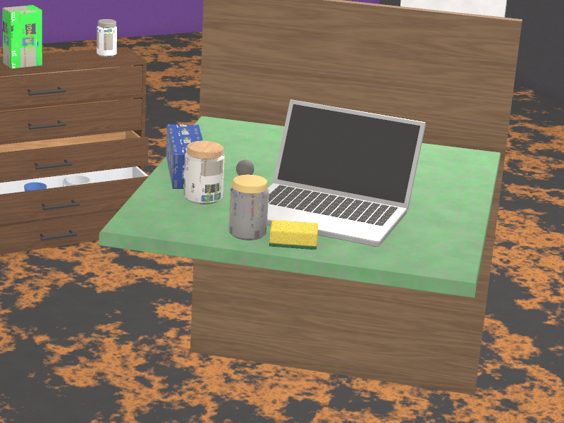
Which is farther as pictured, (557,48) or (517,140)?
(557,48)

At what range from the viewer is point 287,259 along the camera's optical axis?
2631 mm

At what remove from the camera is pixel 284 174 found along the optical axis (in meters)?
2.96

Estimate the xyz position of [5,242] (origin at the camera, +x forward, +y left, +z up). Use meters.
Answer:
(4.132, 0.824, -0.092)

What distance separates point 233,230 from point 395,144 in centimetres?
42.5

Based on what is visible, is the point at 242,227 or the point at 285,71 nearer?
the point at 242,227

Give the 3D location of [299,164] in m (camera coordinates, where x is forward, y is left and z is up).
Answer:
(2.949, -0.037, 0.100)

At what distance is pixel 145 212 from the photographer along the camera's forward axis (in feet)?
9.18

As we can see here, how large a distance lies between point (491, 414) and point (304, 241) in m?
1.02

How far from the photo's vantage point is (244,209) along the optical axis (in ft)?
8.75

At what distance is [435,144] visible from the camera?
130.77 inches

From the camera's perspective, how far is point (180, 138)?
9.847 feet

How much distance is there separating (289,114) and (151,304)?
1.13 meters

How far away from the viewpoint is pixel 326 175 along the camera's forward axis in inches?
115.32

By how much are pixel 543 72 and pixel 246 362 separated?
2.89 m

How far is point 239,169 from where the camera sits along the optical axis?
9.825ft

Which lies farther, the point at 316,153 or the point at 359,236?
the point at 316,153
